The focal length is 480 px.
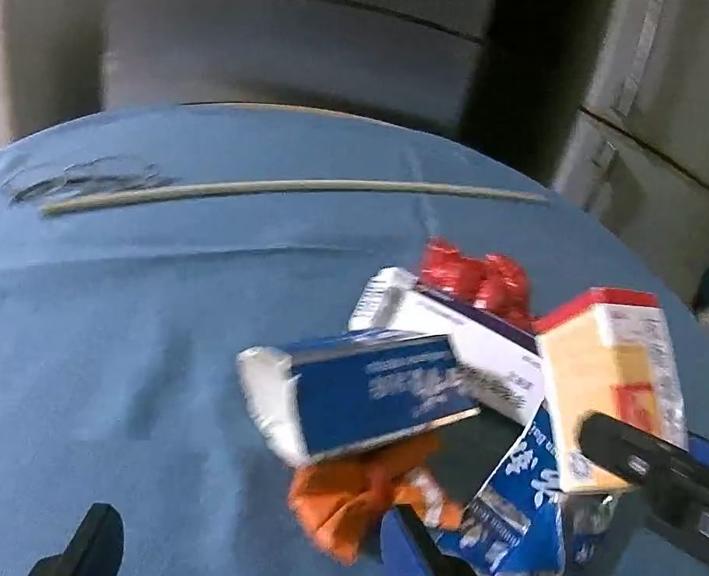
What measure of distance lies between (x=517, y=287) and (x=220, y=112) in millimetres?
440

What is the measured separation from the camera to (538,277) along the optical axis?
41.2 cm

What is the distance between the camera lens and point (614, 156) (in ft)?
2.588

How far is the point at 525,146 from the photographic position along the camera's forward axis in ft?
3.376

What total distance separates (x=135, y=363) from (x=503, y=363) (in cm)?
19.3

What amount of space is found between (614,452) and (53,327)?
27.2 cm

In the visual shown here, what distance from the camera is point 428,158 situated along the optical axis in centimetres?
58.8

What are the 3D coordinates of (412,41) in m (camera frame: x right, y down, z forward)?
(0.107, -0.383, 0.667)

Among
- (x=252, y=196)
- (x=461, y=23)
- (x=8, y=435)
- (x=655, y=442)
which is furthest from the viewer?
(x=461, y=23)

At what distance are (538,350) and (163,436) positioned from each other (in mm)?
191

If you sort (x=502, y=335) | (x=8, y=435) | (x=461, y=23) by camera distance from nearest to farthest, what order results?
1. (x=8, y=435)
2. (x=502, y=335)
3. (x=461, y=23)

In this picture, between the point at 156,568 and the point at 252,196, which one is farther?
the point at 252,196

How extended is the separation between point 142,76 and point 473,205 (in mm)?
543

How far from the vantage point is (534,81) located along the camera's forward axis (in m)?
1.003

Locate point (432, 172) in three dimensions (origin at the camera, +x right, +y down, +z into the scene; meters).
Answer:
(0.095, -0.137, 0.547)

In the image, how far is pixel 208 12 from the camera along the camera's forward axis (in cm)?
61.6

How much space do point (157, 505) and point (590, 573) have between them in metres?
0.213

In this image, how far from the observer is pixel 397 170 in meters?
0.516

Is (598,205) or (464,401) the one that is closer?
(464,401)

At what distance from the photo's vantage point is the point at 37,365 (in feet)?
0.652

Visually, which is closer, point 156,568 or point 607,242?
point 156,568

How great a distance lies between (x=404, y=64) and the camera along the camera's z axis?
2.269 feet

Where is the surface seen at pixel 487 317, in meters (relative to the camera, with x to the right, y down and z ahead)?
(0.071, 0.013, 0.249)
